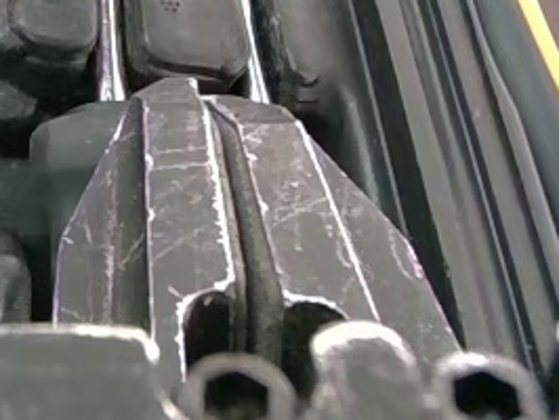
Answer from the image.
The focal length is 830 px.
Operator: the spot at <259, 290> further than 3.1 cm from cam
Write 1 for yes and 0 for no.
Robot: 1
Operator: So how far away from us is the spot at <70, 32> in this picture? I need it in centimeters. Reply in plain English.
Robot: 11.4 cm or so.
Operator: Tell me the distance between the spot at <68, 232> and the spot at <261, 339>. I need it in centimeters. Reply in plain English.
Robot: They're about 2.2 cm apart.
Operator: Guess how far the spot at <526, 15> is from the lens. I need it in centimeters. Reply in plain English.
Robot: About 14.7 cm from the camera.
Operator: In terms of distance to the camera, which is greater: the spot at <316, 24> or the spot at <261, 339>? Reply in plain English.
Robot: It would be the spot at <316, 24>.
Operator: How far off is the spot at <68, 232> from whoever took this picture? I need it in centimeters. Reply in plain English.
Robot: Depth: 8.1 cm.
